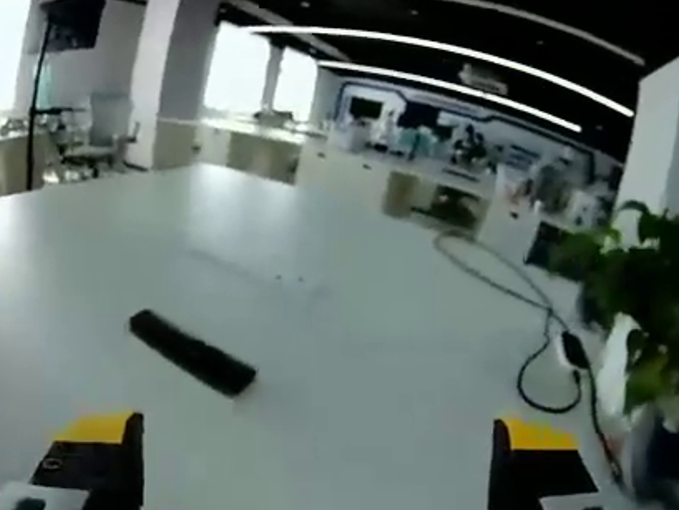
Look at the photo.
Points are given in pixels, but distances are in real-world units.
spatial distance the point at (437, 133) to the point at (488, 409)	5.2m.
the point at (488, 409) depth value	0.3m.
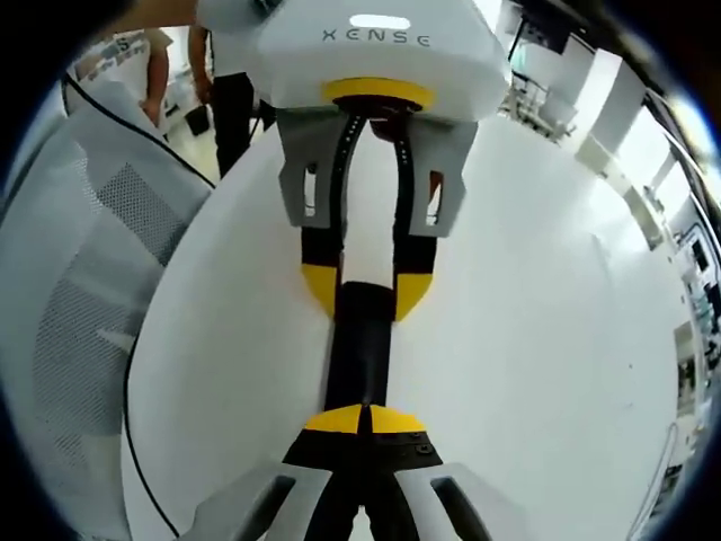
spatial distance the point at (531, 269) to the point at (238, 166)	0.4m.
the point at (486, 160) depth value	0.3m.
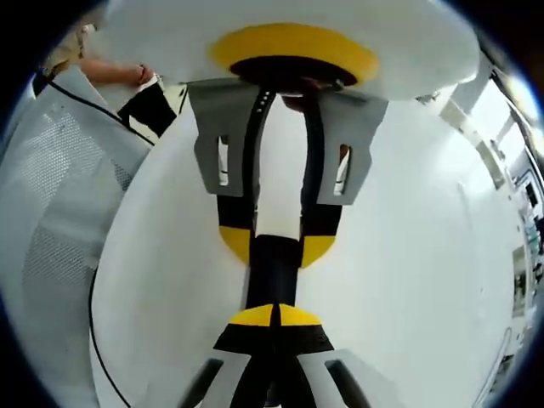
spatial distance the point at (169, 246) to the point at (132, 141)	0.2m.
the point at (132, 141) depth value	0.2m.
